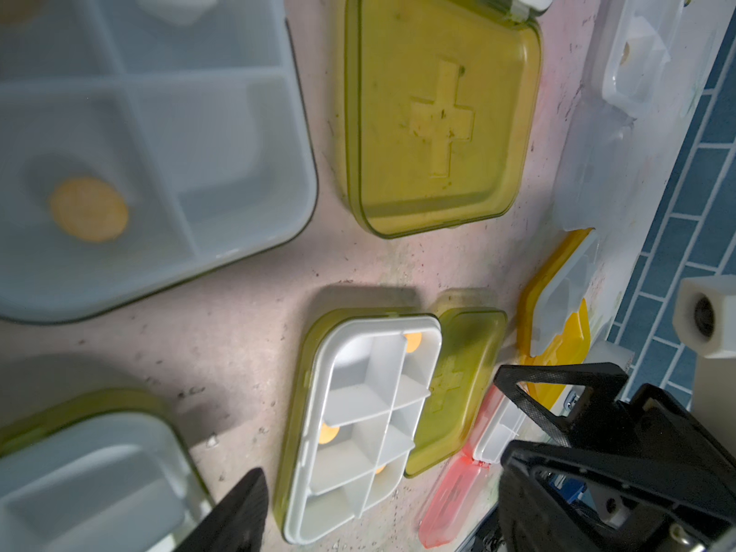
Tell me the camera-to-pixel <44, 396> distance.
7.1 cm.
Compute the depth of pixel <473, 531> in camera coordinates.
34.4 cm.
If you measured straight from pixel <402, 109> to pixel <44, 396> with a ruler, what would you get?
11.8 cm.
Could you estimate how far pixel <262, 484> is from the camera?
8.5 cm.
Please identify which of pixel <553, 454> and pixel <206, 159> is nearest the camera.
Pixel <206, 159>.
